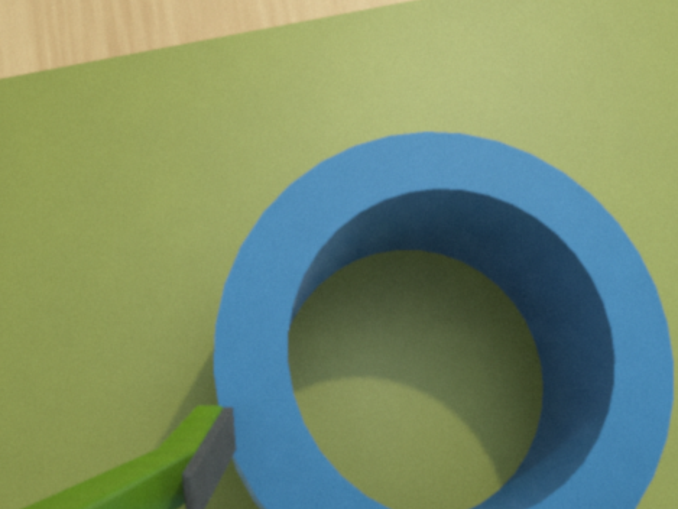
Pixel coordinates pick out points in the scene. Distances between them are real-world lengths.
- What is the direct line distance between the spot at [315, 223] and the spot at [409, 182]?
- 2.5cm
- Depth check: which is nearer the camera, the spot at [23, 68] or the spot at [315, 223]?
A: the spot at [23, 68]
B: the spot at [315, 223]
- B
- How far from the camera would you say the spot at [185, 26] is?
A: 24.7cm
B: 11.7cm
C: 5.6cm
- A
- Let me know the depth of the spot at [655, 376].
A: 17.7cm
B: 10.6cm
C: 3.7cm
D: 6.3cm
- A
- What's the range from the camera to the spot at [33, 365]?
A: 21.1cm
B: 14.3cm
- A
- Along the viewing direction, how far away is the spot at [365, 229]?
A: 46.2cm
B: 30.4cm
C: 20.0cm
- C
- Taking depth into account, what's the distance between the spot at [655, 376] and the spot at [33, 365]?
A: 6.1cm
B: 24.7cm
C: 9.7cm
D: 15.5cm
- D
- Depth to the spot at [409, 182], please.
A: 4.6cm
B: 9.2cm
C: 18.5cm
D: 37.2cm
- C
